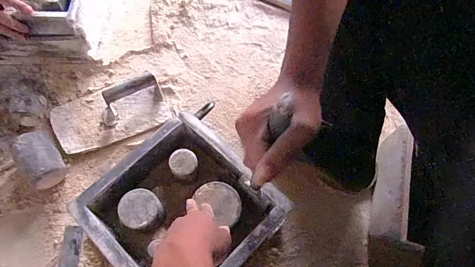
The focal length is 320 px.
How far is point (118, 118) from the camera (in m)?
0.604
